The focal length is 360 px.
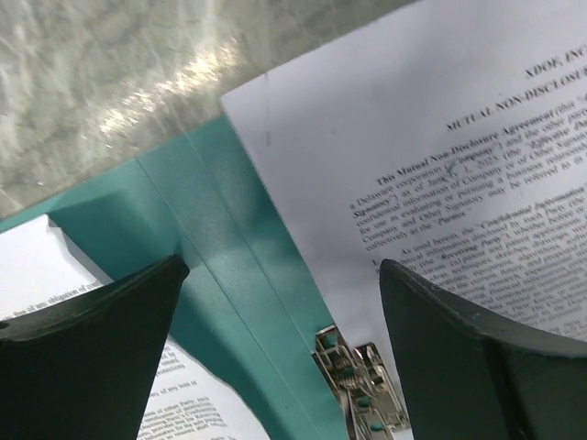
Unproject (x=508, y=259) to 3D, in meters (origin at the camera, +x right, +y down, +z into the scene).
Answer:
(0.092, 0.016, 0.151)

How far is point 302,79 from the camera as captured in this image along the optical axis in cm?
12.0

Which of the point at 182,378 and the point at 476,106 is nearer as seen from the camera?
the point at 476,106

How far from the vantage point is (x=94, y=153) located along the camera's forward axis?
5.13 inches

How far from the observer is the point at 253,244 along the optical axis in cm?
14.7

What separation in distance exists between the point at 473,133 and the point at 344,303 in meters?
0.086

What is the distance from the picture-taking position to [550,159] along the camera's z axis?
13.2cm

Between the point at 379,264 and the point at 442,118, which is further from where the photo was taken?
the point at 379,264

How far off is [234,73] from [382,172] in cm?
6.3

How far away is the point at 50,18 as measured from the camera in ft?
0.367

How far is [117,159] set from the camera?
0.131 metres

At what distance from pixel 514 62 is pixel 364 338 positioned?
12.6 cm

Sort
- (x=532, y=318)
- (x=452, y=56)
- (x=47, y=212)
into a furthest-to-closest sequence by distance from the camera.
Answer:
(x=532, y=318) > (x=47, y=212) > (x=452, y=56)

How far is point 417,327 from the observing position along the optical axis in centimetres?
10.2

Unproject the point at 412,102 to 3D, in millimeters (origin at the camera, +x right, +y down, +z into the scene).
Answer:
(41, -42, 123)

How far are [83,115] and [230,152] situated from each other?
0.173 ft

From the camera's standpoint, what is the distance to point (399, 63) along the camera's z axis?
0.388ft
